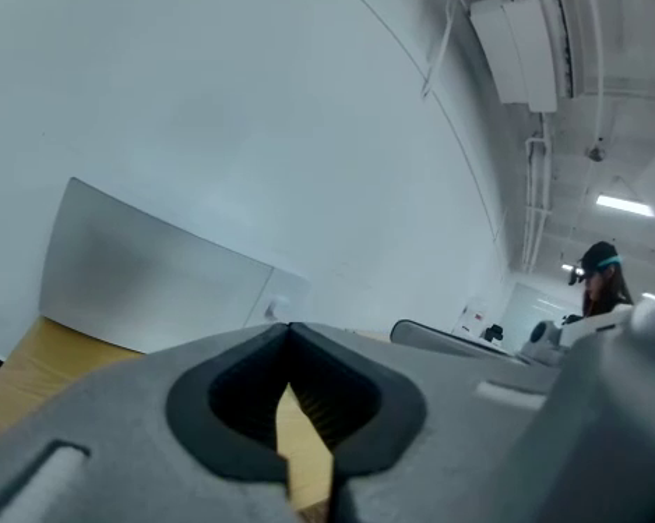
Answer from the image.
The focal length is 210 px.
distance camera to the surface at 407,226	112 cm
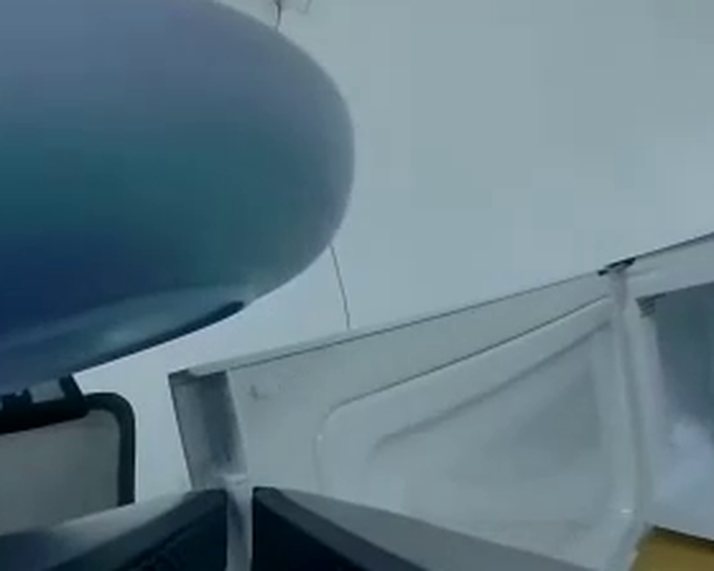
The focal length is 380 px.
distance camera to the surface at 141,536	6 cm
